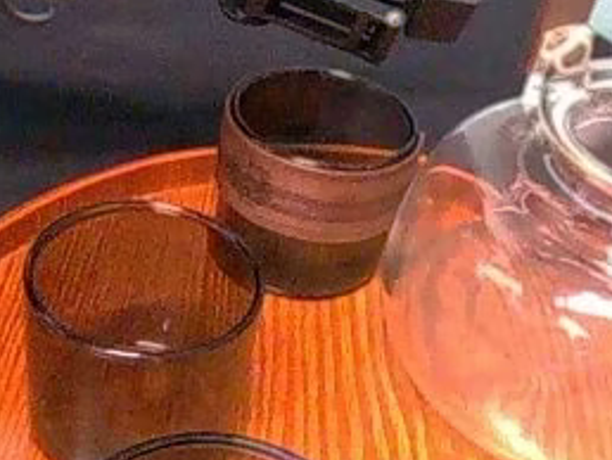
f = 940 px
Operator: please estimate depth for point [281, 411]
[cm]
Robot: 30.0 cm or so.
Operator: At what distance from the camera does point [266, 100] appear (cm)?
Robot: I'd estimate 35.9 cm.
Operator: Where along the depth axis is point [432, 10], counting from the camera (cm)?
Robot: About 30.5 cm from the camera.
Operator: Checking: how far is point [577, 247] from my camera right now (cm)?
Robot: Close to 26.8 cm.
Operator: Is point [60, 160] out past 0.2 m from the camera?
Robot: Yes.
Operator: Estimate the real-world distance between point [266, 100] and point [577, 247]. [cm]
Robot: 13.7 cm
